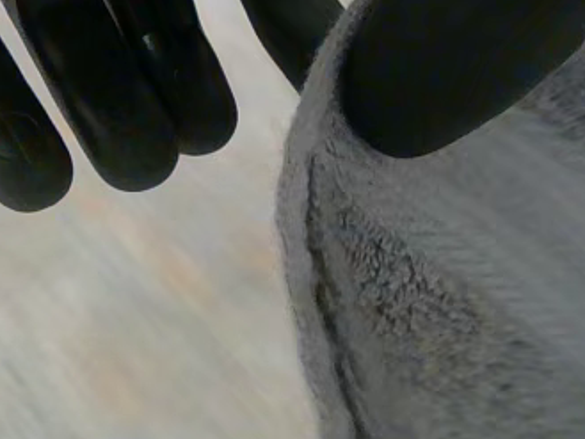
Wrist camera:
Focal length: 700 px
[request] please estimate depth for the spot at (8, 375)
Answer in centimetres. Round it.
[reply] 51
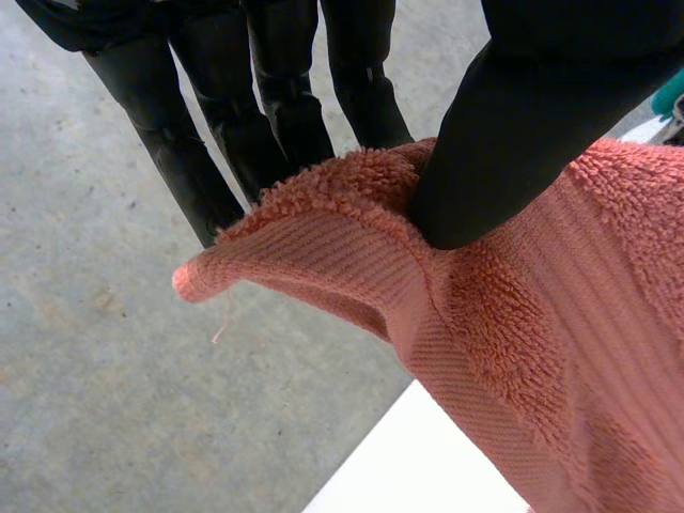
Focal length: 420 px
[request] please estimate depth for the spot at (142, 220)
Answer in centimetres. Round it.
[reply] 61
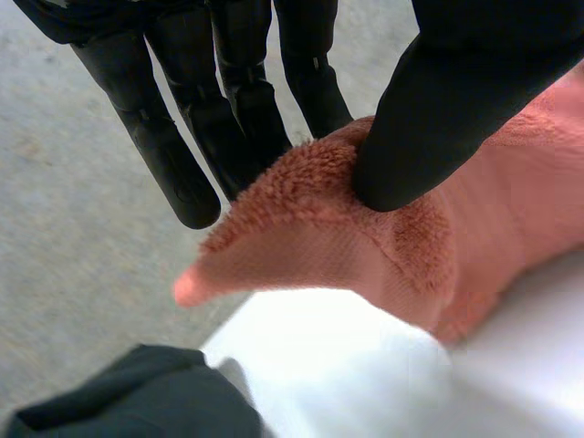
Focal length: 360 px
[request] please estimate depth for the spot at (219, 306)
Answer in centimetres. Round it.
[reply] 62
